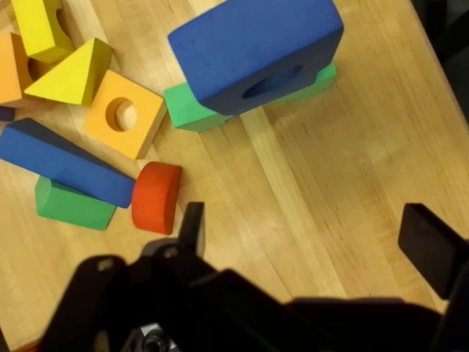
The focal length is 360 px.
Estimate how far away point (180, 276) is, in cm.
10.1
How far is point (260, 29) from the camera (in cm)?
16.1
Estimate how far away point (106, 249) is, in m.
0.432
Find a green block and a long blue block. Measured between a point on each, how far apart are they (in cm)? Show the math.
Green block: pixel (67, 206), depth ≈ 39.0 cm
Long blue block: pixel (32, 147), depth ≈ 37.3 cm
Difference in the image plane ≈ 6.9 cm
Depth difference = 39.0 - 37.3 = 1.7 cm
Straight-line distance = sqrt(difference in the image plane^2 + depth difference^2) = sqrt(6.9^2 + 1.7^2) = 7.1 cm
